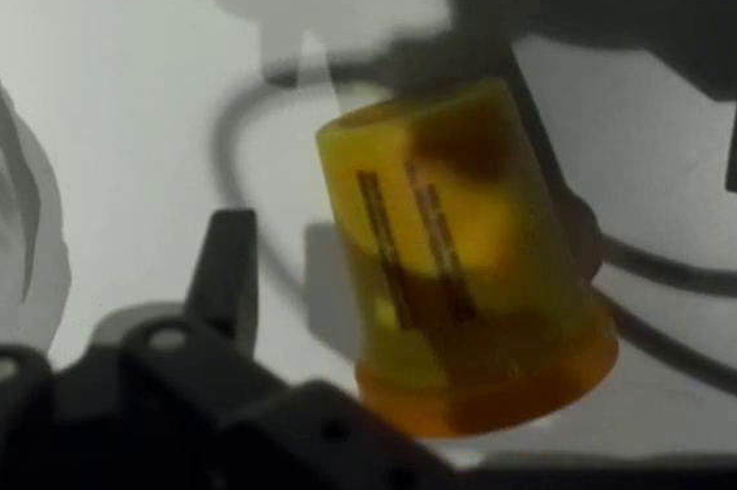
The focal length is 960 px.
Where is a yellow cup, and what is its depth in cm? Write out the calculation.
Position in the image: (484, 318)
Opposite edges: (429, 99), (501, 426)
Apparent size = sqrt((501 - 429)^2 + (426 - 99)^2) = 335 px
True size ≈ 5.7 cm
Depth = focal length * true size / apparent size = 960 * 5.7 / 335 = 16.3 cm
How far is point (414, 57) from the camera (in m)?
0.200
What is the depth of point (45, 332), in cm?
26.0
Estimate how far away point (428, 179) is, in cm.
16.8
